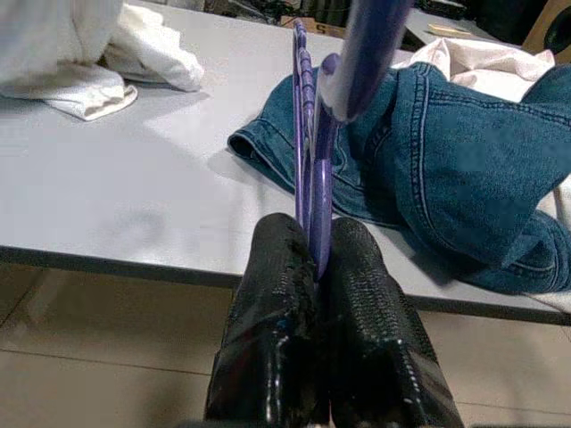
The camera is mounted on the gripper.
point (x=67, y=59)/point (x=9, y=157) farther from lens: point (x=67, y=59)
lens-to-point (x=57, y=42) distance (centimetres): 33.9
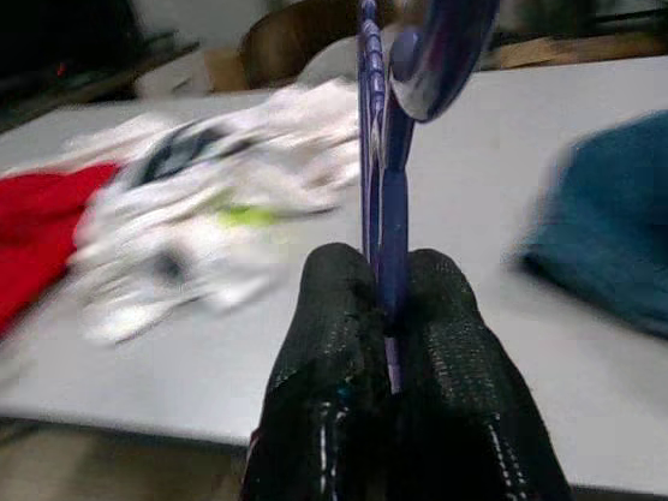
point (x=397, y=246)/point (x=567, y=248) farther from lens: point (x=567, y=248)
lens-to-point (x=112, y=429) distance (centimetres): 27.5
